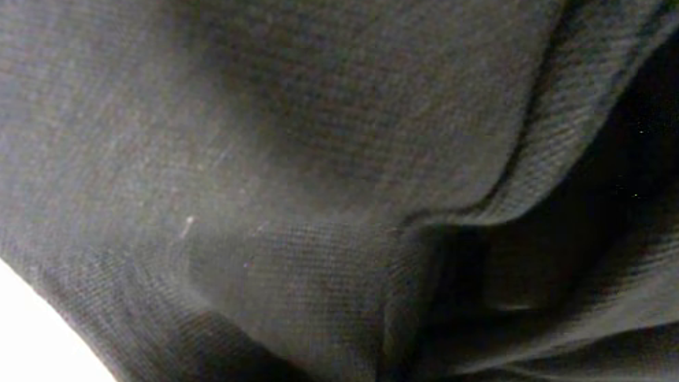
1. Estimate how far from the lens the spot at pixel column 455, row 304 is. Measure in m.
0.079
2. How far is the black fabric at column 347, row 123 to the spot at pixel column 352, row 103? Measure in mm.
3
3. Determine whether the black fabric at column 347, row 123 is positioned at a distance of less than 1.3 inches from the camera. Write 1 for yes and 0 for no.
0
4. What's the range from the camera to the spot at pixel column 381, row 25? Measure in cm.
5.3
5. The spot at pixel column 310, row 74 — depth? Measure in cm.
5.5
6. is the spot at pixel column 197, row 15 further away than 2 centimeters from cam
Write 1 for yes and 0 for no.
1
